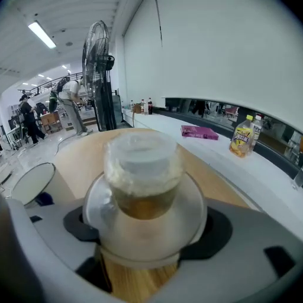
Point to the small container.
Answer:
(143, 172)

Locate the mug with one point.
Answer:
(33, 183)

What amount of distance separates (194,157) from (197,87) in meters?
0.625

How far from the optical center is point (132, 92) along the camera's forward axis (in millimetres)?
1845

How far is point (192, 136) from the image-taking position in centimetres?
56.2

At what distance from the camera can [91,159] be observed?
0.243m

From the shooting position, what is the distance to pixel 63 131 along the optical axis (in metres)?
2.321

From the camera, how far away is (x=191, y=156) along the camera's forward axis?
0.259 meters

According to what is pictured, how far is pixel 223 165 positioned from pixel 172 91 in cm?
79.8

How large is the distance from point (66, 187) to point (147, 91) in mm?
1526

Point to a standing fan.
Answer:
[98, 64]

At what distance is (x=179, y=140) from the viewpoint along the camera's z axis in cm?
61.9

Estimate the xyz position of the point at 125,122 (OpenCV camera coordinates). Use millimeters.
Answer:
(-770, -855, 2520)

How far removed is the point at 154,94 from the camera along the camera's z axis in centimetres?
111.5

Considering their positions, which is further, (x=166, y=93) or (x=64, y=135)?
(x=64, y=135)

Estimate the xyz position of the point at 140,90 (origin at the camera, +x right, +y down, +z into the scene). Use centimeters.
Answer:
(-19.4, -113.8, 147.1)

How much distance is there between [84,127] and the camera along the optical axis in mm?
1783

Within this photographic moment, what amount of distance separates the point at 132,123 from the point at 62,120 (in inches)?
150.30

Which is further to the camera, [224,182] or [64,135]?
[64,135]

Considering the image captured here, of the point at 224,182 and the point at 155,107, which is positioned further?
the point at 155,107
